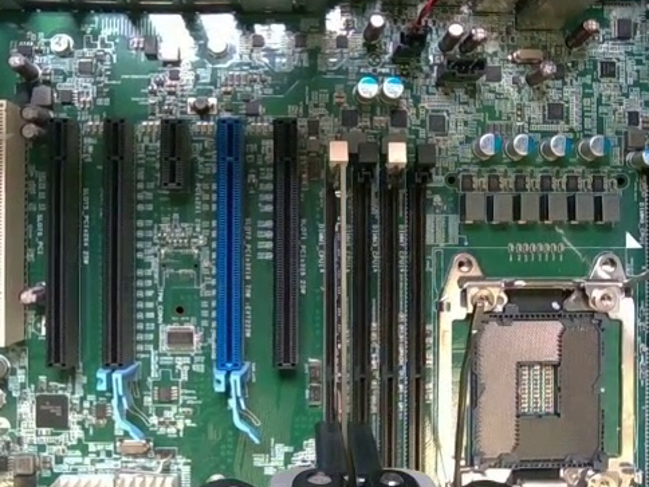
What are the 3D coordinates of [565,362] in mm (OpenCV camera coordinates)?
(92, 45, 204)

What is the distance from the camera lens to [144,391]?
7.66 inches

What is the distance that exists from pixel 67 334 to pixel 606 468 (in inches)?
8.16

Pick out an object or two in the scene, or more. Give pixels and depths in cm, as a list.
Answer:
- square silver processor socket [539, 381]: 20.5 cm

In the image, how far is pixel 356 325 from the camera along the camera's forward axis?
199 mm

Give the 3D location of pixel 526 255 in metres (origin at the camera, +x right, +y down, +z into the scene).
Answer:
(0.077, 0.005, 0.205)

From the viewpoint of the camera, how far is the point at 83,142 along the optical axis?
0.634ft

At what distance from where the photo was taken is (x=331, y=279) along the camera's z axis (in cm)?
19.9

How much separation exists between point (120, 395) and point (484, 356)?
0.438 ft

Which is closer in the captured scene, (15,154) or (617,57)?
(15,154)

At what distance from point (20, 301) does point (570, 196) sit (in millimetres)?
206

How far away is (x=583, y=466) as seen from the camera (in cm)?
20.4

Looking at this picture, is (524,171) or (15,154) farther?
(524,171)

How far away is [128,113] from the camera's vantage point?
0.640ft

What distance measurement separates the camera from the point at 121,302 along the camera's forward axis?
0.617 feet

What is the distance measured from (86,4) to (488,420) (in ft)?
0.711

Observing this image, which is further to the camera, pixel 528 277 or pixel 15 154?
pixel 528 277

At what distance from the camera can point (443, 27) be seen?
0.203 meters
